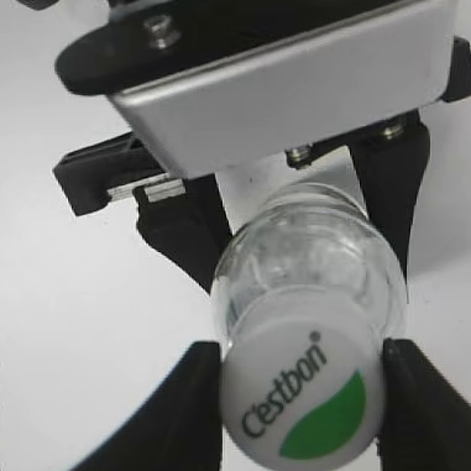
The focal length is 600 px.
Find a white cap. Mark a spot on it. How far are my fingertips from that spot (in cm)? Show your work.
Where the fingertips would meet: pixel (303, 389), depth ≈ 12.1 cm
White cap: pixel (302, 371), depth ≈ 10.5 cm
Forward = object depth - fingertip depth = 10.5 - 12.1 = -1.6 cm
Right of the fingertips ≈ 0.0 cm
Down from the fingertips ≈ -0.6 cm
Straight-line distance = √(forward² + right² + down²) = √((-1.6)² + 0.0² + (-0.6)²) = 1.7 cm
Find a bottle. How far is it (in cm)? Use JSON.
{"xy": [308, 293], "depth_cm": 11.3}
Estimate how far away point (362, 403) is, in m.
0.106
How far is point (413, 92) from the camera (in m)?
0.126
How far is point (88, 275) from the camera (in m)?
0.286
